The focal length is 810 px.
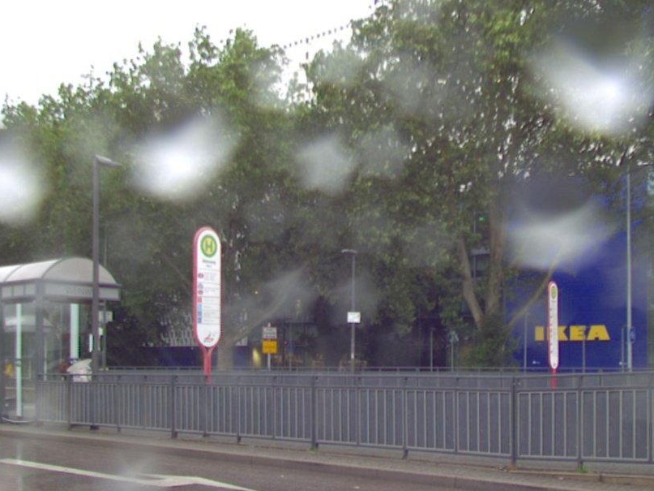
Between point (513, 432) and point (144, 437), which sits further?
point (144, 437)

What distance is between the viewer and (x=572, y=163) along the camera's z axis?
92.8 ft

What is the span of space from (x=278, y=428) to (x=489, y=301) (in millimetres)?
26653

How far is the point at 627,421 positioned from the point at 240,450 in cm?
512

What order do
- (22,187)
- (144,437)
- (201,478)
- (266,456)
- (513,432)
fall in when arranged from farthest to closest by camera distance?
1. (22,187)
2. (144,437)
3. (201,478)
4. (266,456)
5. (513,432)

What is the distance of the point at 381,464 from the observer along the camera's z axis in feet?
29.8

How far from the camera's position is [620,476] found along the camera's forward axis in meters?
7.48

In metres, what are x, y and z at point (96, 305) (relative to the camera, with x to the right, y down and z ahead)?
(-3.95, 1.00, 13.81)

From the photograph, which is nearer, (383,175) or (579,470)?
(579,470)

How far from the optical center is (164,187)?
1532 inches

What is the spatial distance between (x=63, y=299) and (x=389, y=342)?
46.7m

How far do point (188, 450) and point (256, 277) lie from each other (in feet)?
107

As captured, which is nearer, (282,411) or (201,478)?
(282,411)

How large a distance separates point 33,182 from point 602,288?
39361 millimetres

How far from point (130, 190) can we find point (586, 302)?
34.3 m

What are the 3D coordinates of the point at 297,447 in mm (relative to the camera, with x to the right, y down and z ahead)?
(-394, 2607, 10522)

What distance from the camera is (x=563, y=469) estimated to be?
26.4 feet

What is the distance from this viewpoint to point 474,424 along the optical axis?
28.6ft

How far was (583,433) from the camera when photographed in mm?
7877

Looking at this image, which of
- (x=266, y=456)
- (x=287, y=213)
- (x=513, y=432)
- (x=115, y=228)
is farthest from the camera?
(x=287, y=213)

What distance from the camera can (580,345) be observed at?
5886 cm

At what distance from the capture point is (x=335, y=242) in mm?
40254

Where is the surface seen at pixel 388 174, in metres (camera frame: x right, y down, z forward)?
(2.35, -2.55, 31.25)
